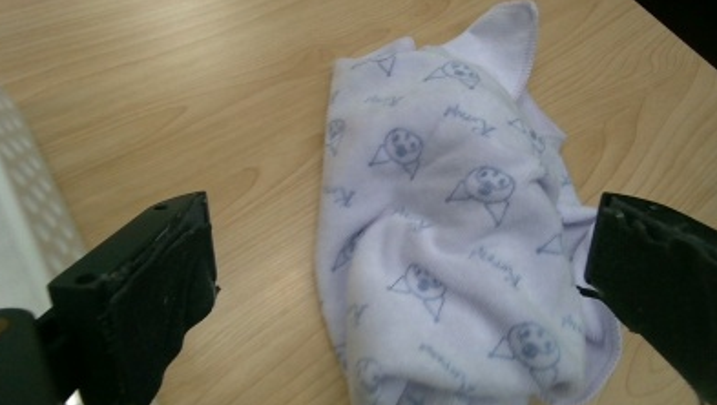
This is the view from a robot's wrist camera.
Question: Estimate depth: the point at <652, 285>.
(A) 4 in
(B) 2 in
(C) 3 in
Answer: C

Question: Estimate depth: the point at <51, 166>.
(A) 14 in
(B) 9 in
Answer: B

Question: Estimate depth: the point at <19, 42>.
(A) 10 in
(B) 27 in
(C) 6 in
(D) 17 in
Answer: A

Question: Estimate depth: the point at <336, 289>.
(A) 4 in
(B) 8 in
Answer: B

